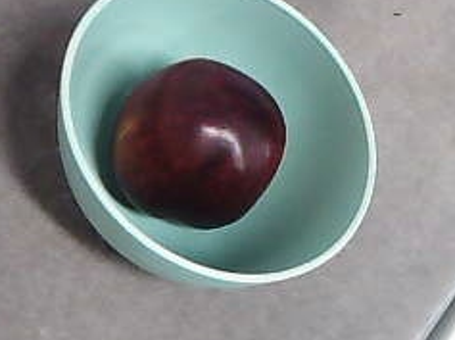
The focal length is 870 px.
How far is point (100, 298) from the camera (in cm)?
32.4
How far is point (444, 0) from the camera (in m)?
0.448
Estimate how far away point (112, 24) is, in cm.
31.6
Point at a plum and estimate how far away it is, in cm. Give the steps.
Pixel: (198, 143)
Edge pixels: (124, 105), (270, 183)
Size in pixels = √((270 − 124)² + (183 − 105)²) = 166 px
Actual size ≈ 5.9 cm
Distance from the camera = focal length × actual size / size in pixels = 870 × 5.9 / 166 = 30.9 cm
